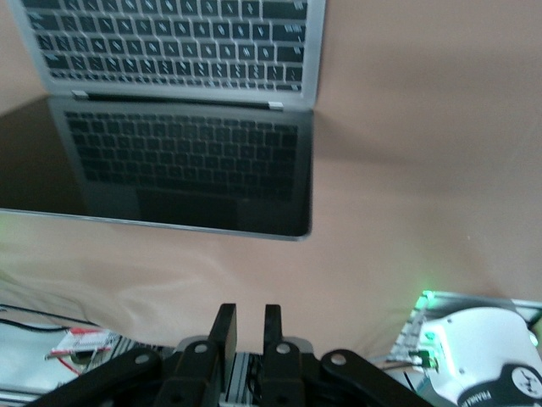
**Do you see a screen anywhere?**
yes

**Of the spot at pixel (377, 393) and the spot at pixel (93, 223), which is a longer way from the camera? Reply in plain English.**
Depth comparison of the spot at pixel (377, 393) and the spot at pixel (93, 223): the farther is the spot at pixel (93, 223).

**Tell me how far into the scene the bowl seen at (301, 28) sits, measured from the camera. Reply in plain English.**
No bowl in view, so I can't say.

